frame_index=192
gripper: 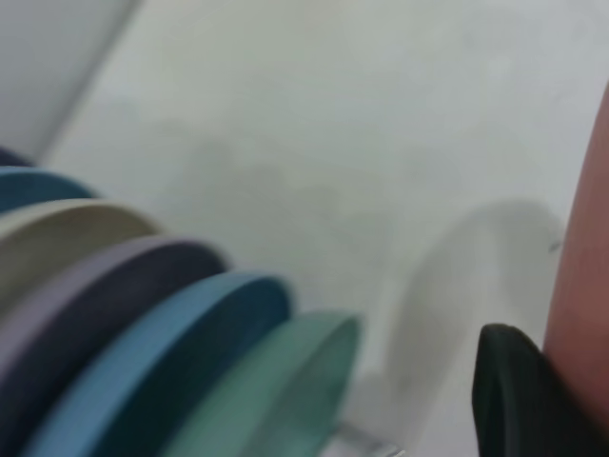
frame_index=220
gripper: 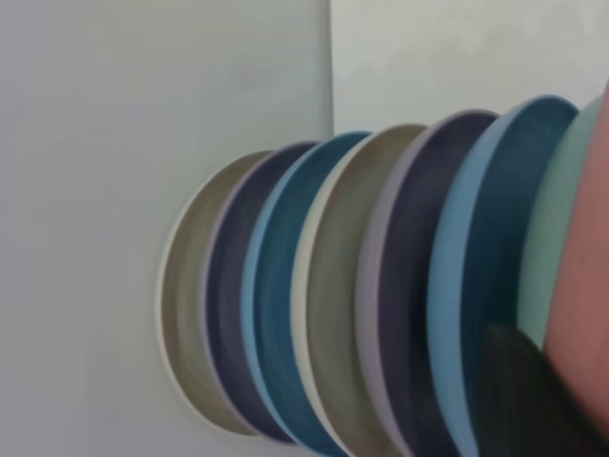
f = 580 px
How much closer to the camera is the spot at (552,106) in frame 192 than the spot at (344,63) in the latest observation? 117 mm
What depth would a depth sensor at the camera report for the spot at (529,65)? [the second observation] Approx. 410 mm
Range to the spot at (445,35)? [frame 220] Approx. 453 mm
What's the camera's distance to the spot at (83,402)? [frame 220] Approx. 402 mm
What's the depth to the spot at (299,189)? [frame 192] Approx. 404 mm
